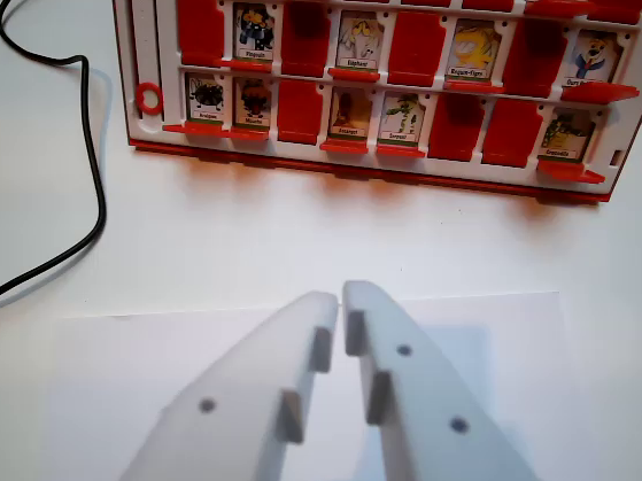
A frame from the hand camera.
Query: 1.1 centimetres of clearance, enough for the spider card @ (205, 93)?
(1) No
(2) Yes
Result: 1
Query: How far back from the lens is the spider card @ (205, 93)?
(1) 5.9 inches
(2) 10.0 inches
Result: 2
